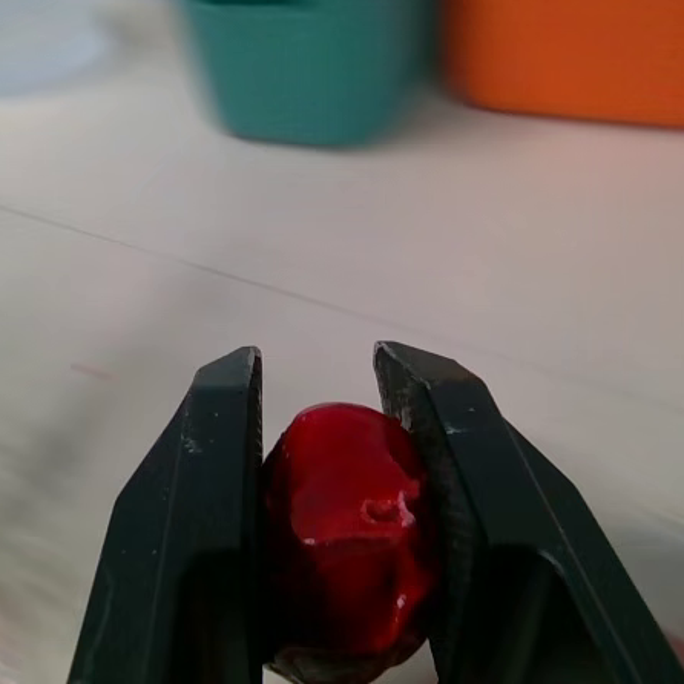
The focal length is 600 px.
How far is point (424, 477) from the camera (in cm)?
6.9
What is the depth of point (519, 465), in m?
0.062
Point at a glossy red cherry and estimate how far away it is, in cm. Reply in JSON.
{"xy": [350, 523], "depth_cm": 6.3}
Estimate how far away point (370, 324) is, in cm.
30.0
